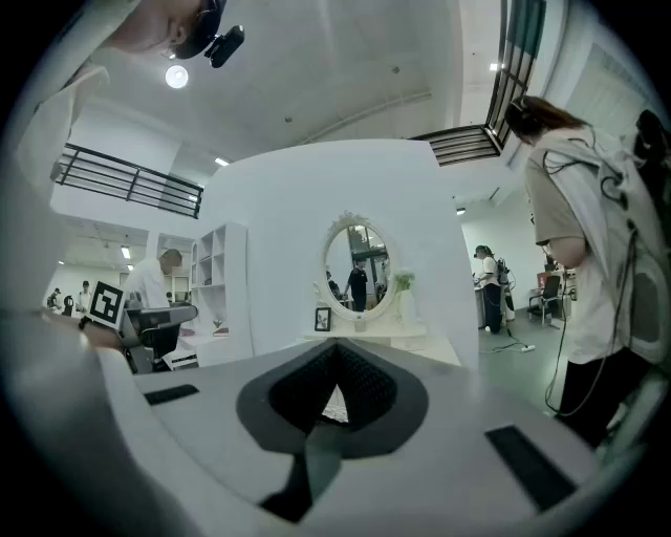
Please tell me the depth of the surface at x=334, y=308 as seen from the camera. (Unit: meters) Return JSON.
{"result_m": 1.04}

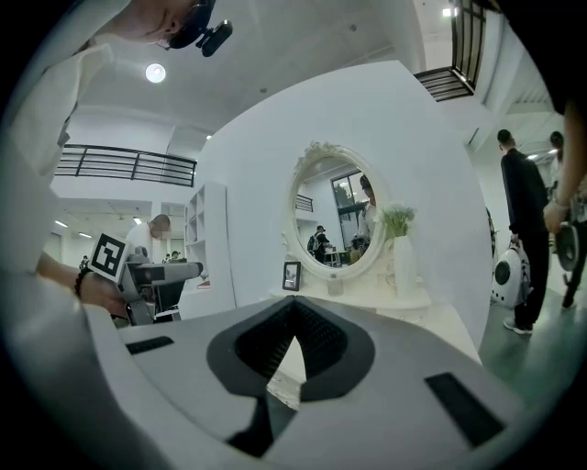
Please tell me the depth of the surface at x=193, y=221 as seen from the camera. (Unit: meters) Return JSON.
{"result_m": 1.62}

